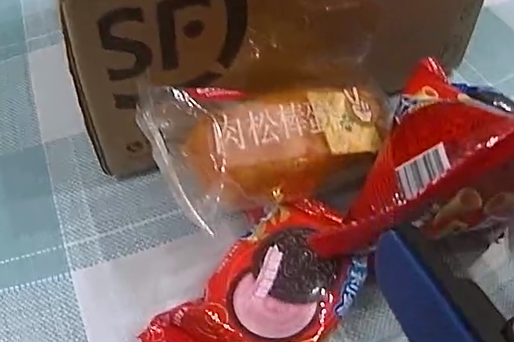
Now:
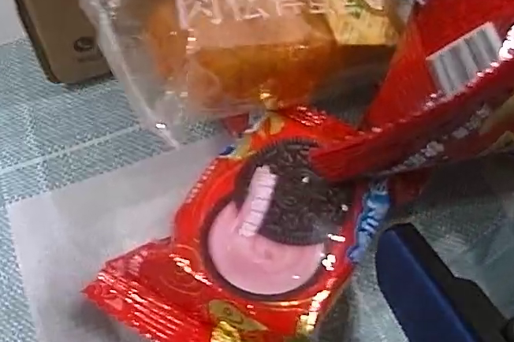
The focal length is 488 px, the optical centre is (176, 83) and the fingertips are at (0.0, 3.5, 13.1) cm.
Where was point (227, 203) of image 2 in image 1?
[247, 273]
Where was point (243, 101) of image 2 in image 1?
[260, 198]
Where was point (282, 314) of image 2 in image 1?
out of view
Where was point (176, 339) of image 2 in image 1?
out of view
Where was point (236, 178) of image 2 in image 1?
[253, 255]
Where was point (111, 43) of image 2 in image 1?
[163, 158]
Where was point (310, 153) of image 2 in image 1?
[308, 236]
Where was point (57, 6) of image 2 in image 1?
[116, 119]
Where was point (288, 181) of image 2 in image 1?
[291, 257]
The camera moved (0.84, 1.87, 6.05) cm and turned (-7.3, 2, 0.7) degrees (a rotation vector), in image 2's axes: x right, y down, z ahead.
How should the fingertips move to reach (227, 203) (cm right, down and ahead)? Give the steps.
Same point in image 1: (247, 273)
Lens distortion: too large to triangulate
Estimated depth ≈ 16.0 cm
Right of the camera = (x − centre x) × depth ÷ focal length = (227 − 176) × 16.0 ÷ 488 = 1.7 cm
Down from the camera = (y − centre y) × depth ÷ focal length = (203 − 83) × 16.0 ÷ 488 = 3.9 cm
From the fingertips = (right, down, depth) − fingertips = (1.7, 3.9, 16.0) − (0.0, 3.5, 13.1) = (1.7, 0.4, 2.9) cm
Between the fingers? no
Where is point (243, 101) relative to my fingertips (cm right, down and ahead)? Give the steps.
Same point in image 1: (260, 198)
Lens distortion: too large to triangulate
Estimated depth ≈ 16.9 cm
Right of the camera = (x − centre x) × depth ÷ focal length = (243 − 176) × 16.9 ÷ 488 = 2.3 cm
Down from the camera = (y − centre y) × depth ÷ focal length = (101 − 83) × 16.9 ÷ 488 = 0.6 cm
From the fingertips = (right, down, depth) − fingertips = (2.3, 0.6, 16.9) − (0.0, 3.5, 13.1) = (2.3, -2.9, 3.8) cm
Between the fingers? no
